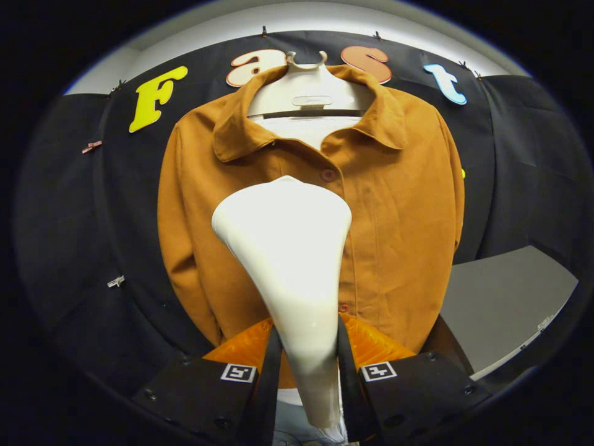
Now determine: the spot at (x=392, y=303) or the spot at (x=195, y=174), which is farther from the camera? The spot at (x=392, y=303), it's more distant.
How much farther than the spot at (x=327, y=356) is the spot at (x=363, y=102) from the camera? The spot at (x=363, y=102) is farther by 3.9 in.
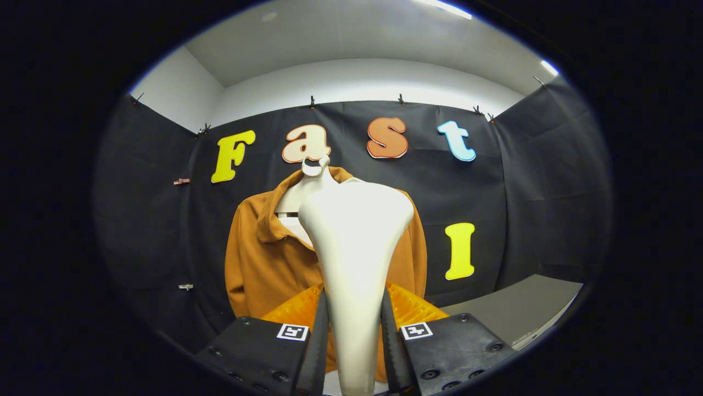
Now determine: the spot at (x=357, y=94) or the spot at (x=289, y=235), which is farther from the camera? The spot at (x=357, y=94), it's more distant.
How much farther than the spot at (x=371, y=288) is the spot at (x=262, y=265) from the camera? The spot at (x=262, y=265) is farther by 7.2 in.
